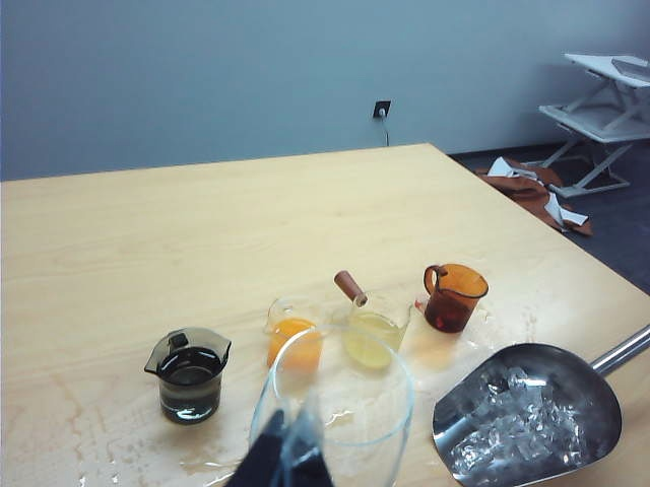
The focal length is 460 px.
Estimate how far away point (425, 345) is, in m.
0.512
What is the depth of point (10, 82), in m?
1.447
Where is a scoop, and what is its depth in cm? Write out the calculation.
Position in the image: (528, 416)
Opposite edges: (433, 427), (617, 400)
Size in pixels = √((617 − 433)² + (427 − 400)²) = 186 px
Real size ≈ 17.0 cm
Depth = focal length × real size / size in pixels = 460 × 17.0 / 186 = 42.0 cm
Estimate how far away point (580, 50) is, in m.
2.812
